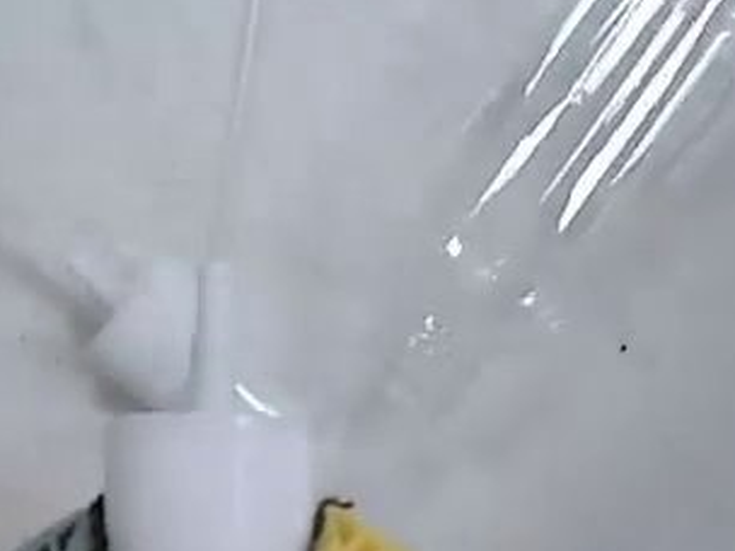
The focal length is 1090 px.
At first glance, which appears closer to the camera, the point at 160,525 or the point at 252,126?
the point at 160,525

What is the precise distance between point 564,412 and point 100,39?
0.378ft

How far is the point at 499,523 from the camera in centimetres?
21.3

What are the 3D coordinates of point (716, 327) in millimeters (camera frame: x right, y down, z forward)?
(68, 11, 226)

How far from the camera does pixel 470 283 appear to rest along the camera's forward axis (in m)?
0.22

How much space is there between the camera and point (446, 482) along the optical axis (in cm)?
21.3

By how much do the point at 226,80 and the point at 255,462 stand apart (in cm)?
11.4

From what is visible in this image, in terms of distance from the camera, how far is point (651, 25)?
22.9 cm

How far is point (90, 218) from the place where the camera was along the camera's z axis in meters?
0.20

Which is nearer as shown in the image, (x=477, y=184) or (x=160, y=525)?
(x=160, y=525)

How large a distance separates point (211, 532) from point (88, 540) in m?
0.01

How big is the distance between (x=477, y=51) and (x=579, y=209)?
37 mm

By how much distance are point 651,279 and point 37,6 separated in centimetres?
13.1

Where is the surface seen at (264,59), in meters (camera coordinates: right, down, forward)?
(-0.020, -0.042, 0.214)

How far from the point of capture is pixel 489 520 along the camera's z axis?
0.21 meters

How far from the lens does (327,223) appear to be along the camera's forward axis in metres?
0.21

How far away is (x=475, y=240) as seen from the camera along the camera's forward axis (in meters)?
0.22

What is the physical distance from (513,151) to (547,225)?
1.6 centimetres

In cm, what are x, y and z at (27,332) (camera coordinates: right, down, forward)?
(-6.4, 1.0, 20.2)

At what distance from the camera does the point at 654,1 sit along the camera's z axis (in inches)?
9.01

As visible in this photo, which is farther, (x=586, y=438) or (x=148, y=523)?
(x=586, y=438)
